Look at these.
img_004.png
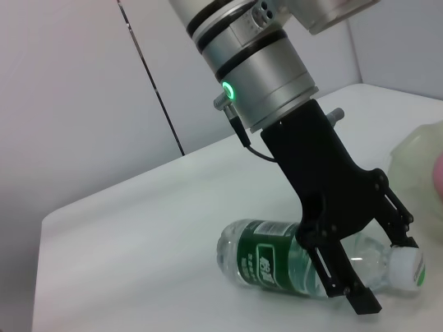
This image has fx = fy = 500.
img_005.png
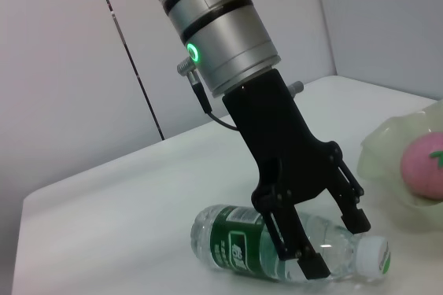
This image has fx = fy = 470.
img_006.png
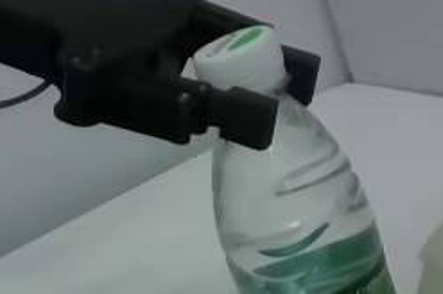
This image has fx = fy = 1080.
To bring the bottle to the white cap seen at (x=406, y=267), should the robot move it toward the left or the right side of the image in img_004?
right
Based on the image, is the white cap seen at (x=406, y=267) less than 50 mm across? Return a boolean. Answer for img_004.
true
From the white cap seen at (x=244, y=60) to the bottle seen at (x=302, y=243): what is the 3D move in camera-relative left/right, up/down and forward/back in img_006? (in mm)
right: 23, down: 63, forward: 19
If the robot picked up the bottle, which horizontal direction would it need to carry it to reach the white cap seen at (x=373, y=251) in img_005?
right
